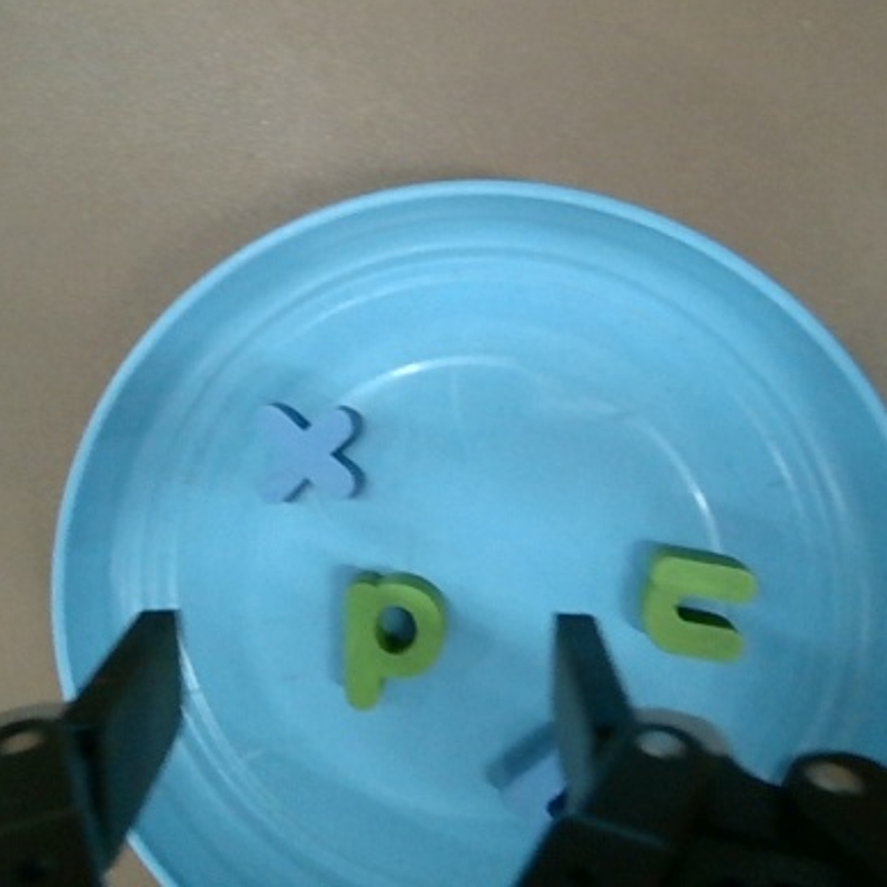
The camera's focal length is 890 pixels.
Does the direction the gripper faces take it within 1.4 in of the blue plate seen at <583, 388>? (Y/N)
N

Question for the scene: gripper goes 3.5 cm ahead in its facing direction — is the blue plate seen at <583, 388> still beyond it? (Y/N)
Y

